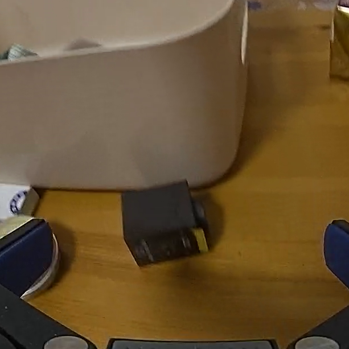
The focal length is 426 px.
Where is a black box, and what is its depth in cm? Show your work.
Position in the image: (167, 226)
Edge pixels: (122, 231), (204, 214)
Span in pixels = √((204 − 122)² + (231 − 214)²) = 84 px
Actual span ≈ 4.5 cm
Depth = focal length × actual span ÷ span in pixels = 426 × 4.5 ÷ 84 = 22.8 cm
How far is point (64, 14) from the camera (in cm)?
40.6
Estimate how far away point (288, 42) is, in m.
0.391
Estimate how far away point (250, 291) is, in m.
0.216
